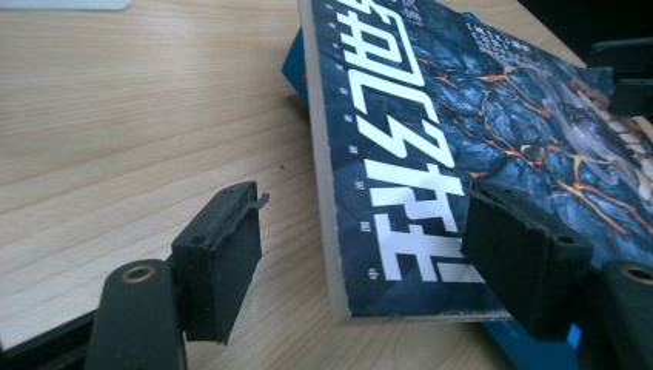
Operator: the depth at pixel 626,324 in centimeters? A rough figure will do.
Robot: 5 cm
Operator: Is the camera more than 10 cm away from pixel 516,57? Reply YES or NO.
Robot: YES
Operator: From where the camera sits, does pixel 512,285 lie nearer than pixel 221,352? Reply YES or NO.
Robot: YES
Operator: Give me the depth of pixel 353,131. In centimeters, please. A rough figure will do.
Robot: 11 cm
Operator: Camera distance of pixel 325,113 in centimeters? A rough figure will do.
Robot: 11 cm
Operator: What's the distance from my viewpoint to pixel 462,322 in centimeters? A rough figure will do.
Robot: 16 cm
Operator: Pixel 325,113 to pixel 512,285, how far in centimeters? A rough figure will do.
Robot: 7 cm
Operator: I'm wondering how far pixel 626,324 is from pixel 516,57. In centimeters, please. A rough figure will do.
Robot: 21 cm
